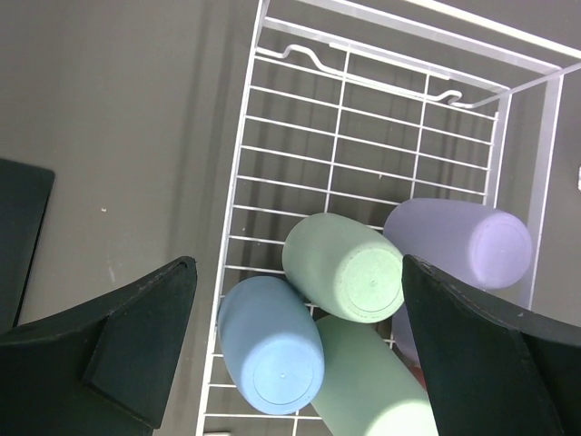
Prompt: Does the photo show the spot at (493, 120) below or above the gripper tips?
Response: above

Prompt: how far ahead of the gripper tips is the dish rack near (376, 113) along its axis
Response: roughly 24.8 centimeters

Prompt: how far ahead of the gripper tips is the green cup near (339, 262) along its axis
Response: roughly 3.9 centimeters

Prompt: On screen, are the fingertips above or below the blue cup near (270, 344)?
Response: above

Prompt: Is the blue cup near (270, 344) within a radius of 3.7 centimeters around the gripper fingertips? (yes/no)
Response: no

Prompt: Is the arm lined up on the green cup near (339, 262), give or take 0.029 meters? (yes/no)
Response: no

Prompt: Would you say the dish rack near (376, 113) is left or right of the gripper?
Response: right

